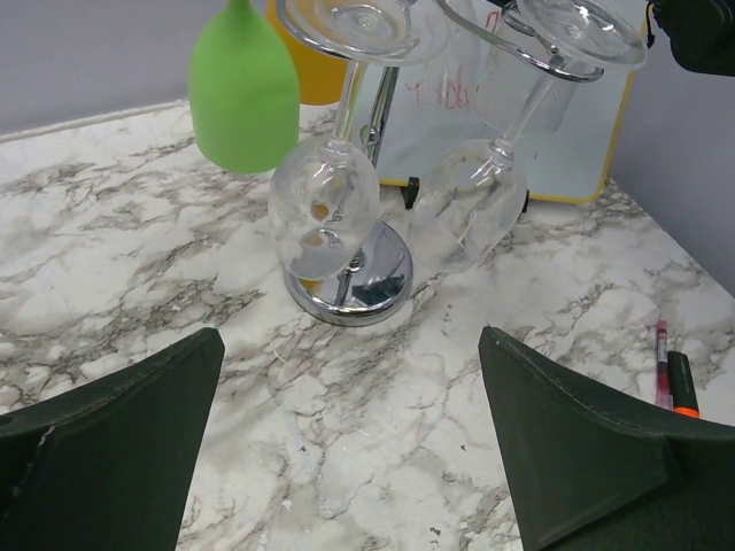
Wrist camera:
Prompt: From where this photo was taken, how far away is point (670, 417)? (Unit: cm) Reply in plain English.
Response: Somewhere near 7.7 centimetres.

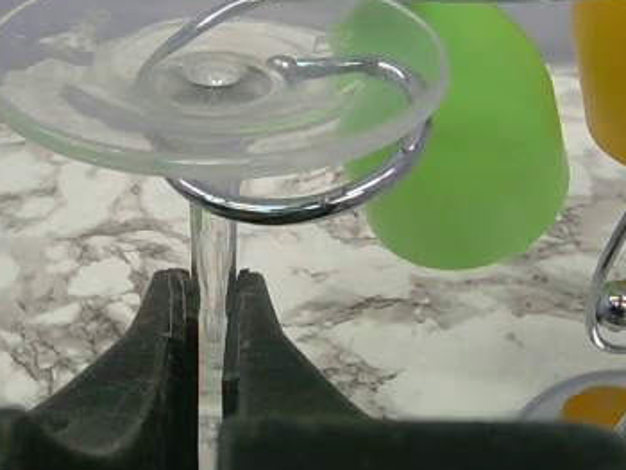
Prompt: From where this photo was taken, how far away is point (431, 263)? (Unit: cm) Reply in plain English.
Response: Somewhere near 27.5 centimetres.

